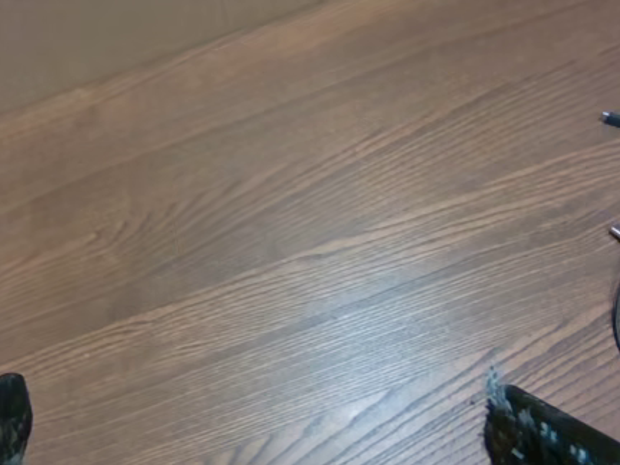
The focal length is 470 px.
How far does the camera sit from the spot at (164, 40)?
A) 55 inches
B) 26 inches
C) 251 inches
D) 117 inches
B)
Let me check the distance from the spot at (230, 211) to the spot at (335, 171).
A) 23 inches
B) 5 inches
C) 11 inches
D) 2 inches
B)
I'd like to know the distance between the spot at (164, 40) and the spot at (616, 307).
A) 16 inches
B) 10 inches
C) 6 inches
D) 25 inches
D)
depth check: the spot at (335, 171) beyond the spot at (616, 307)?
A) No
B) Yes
B)
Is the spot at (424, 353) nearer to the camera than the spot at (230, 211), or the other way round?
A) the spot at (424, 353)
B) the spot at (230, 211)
A)
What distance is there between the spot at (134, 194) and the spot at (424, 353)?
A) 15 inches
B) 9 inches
A)
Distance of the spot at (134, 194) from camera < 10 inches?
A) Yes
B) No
B)
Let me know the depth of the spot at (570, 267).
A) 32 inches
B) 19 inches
B)
